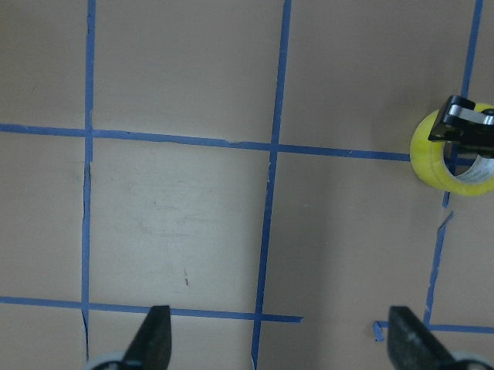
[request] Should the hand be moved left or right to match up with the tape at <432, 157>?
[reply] right
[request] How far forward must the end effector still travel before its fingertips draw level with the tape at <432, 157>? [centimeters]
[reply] 27.6
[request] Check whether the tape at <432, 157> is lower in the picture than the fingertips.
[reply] no
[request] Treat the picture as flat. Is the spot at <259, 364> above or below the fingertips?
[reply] below
